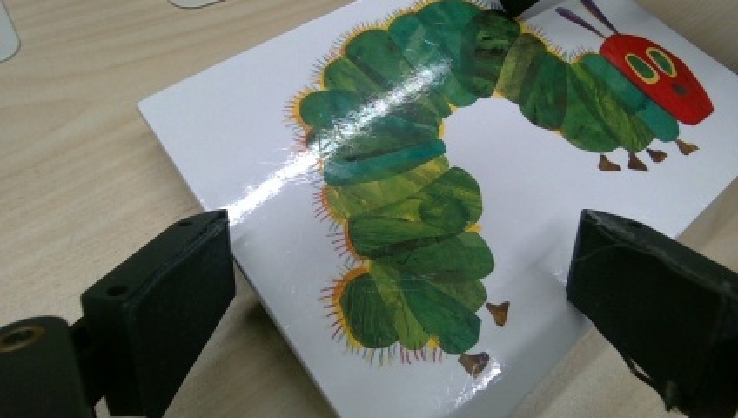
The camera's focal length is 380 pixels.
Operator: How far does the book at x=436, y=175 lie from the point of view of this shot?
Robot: 4.2 inches
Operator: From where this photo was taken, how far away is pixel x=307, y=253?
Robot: 3.6 inches
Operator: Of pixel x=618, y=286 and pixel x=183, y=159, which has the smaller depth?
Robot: pixel x=618, y=286
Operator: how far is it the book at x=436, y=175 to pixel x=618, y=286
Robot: 2.0 inches
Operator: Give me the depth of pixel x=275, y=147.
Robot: 4.1 inches
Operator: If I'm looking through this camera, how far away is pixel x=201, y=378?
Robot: 3.9 inches
